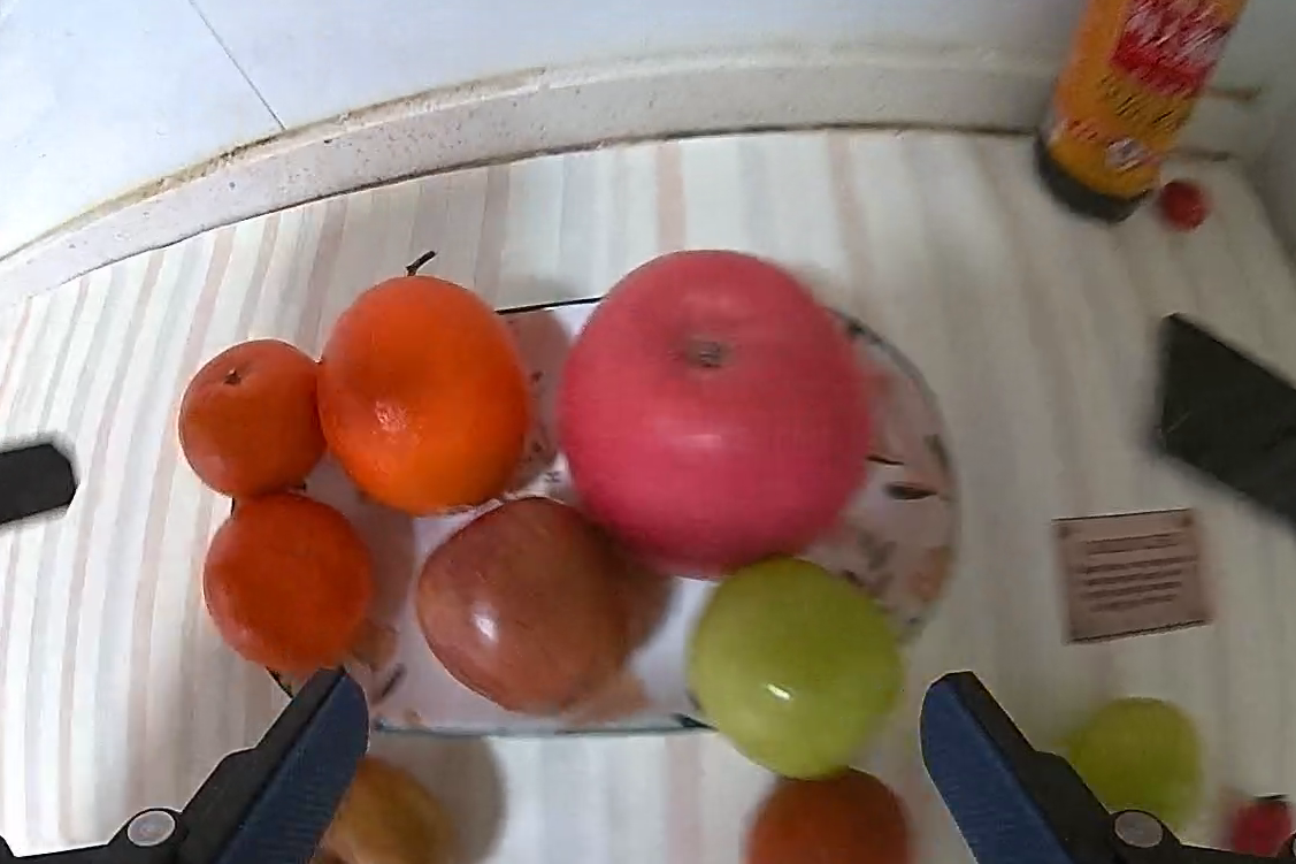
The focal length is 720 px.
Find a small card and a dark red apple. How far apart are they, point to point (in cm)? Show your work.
Small card: pixel (1135, 572), depth ≈ 23.1 cm
Dark red apple: pixel (526, 601), depth ≈ 19.4 cm
Difference across the image ≈ 22.3 cm
Depth difference = 23.1 - 19.4 = 3.7 cm
Straight-line distance = sqrt(difference across the image^2 + depth difference^2) = sqrt(22.3^2 + 3.7^2) = 22.6 cm
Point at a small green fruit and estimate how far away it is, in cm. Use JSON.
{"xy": [1135, 756], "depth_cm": 17.4}
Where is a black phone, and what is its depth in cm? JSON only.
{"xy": [1262, 445], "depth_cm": 22.9}
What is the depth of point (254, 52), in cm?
25.6
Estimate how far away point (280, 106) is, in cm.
29.3
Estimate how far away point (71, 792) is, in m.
0.255
